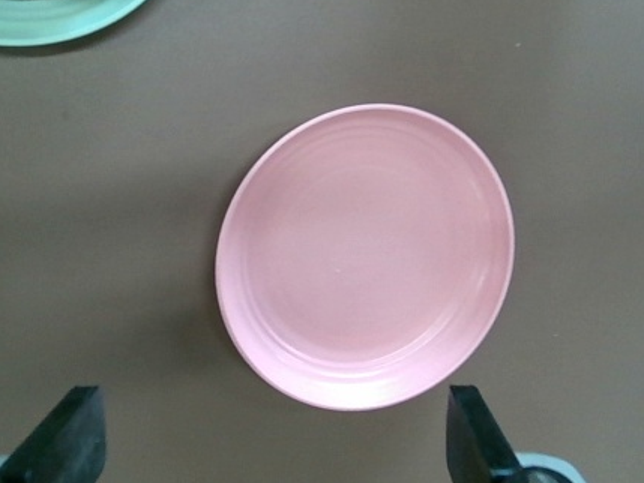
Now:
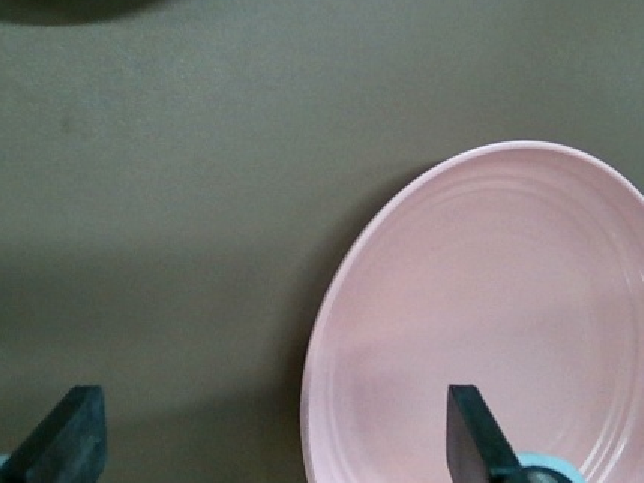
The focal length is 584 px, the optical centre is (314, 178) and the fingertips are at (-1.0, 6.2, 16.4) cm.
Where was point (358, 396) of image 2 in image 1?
[265, 273]
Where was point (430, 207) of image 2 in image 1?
[308, 150]
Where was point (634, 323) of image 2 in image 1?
[472, 225]
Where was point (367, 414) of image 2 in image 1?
[272, 284]
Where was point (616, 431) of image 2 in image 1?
[459, 298]
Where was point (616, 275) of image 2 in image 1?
[456, 191]
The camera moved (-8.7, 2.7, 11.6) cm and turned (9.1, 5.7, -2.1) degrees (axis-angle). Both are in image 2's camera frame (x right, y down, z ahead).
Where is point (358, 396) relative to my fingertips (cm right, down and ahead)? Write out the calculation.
Match in image 1: (265, 273)
Lens distortion: small
Without the rotation = (265, 273) rotated by (-9.1, -5.7, 2.1) degrees = (197, 371)
Shift in x = 197 - 358 = -161 px
Pixels from centre = 197 - 314 = -117 px
Depth = (focal length * move right - pixels from centre * move ahead) / shift = (584 * (-8.7) - (-117) * 11.6) / (-161) = (-5080.8 - (-1357.2)) / (-161) = -3723.6 / (-161) = 23.1 cm
Right of the camera = (x - centre x) * depth / focal length = (358 - 314) * 23.1 / 584 = 1.7 cm
Down from the camera = (y - centre y) * depth / focal length = (396 - 178) * 23.1 / 584 = 8.6 cm
Offset = (right, down, depth) - fingertips = (1.7, 8.6, 23.1) - (-1.0, 6.2, 16.4) = (2.7, 2.4, 6.7) cm
Would the fingertips close on that exact spot? no
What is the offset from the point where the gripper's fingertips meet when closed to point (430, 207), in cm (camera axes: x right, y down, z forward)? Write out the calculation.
Match in image 1: (308, 150)
Lens distortion: small
Without the rotation = (308, 150) rotated by (-9.1, -5.7, 2.1) degrees = (249, 242)
Shift in x = 249 - 430 = -181 px
Pixels from centre = 249 - 314 = -65 px
Depth = (focal length * move right - pixels from centre * move ahead) / shift = (584 * (-8.7) - (-65) * 11.6) / (-181) = (-5080.8 - (-754)) / (-181) = -4326.8 / (-181) = 23.9 cm
Right of the camera = (x - centre x) * depth / focal length = (430 - 314) * 23.9 / 584 = 4.7 cm
Down from the camera = (y - centre y) * depth / focal length = (207 - 178) * 23.9 / 584 = 1.2 cm
Offset = (right, down, depth) - fingertips = (4.7, 1.2, 23.9) - (-1.0, 6.2, 16.4) = (5.7, -5.0, 7.5) cm
Would the fingertips close on that exact spot? no
